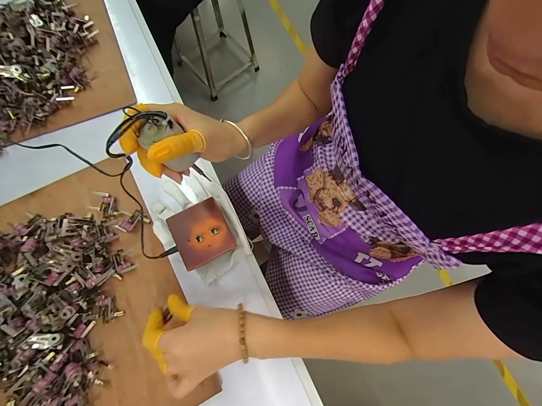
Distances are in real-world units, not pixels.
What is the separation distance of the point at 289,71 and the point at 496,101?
154.0 cm

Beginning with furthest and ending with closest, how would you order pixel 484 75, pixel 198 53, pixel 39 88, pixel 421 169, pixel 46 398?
1. pixel 198 53
2. pixel 39 88
3. pixel 46 398
4. pixel 421 169
5. pixel 484 75

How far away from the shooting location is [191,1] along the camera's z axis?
766mm

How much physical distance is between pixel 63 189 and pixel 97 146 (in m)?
0.094

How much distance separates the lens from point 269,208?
522 millimetres

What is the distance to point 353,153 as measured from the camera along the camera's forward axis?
0.794 feet

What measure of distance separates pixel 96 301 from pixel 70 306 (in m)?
0.030

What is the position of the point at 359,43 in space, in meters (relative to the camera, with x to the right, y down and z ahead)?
(0.081, -0.146, 0.213)

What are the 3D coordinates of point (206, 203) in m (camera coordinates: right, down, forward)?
(-0.096, 0.001, 0.346)

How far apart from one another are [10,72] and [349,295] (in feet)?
2.383

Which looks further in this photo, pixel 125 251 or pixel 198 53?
pixel 198 53

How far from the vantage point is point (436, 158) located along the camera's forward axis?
7.84 inches

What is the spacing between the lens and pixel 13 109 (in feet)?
1.247

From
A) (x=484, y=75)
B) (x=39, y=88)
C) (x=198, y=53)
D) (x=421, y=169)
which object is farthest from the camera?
(x=198, y=53)

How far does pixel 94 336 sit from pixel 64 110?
1.229 ft

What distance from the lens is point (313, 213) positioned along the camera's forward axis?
0.434 metres

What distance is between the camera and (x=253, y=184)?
1.737 feet

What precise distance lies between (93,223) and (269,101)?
1.356 metres

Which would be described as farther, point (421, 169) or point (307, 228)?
point (307, 228)

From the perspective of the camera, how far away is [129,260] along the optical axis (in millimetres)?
356

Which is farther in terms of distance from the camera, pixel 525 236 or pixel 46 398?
pixel 46 398

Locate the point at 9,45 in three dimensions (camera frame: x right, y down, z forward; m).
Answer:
(-0.429, -0.258, 0.385)

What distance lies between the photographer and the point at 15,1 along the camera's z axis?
0.448 meters
